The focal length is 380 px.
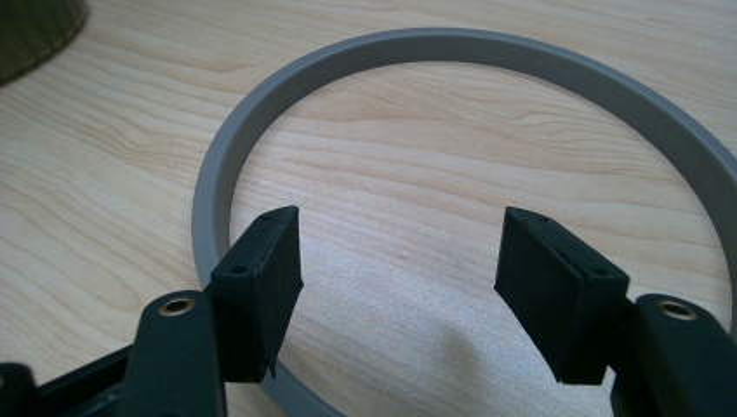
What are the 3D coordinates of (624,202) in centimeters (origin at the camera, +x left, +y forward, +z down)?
(-10.6, 15.4, -0.3)

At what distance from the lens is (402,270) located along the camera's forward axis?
0.439 ft

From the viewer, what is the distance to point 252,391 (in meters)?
0.095

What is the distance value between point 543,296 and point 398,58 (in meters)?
0.167

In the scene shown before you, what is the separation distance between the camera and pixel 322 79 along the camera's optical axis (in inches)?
7.71

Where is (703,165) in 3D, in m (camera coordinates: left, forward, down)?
(-0.140, 0.156, -0.018)

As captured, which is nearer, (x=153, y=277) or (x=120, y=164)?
(x=153, y=277)

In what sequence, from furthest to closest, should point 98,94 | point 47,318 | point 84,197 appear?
1. point 98,94
2. point 84,197
3. point 47,318

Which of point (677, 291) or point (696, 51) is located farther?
point (696, 51)

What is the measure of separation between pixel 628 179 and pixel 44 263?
0.759 feet

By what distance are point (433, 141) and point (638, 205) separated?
0.088 m

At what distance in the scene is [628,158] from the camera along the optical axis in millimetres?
169

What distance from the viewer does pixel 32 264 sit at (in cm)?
13.3

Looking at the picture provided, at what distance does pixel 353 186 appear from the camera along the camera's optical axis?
6.18 inches

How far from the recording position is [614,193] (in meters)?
0.157

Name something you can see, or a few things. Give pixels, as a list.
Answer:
- grey ring (451, 44)

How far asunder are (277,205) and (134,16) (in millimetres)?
190

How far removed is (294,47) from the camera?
221mm
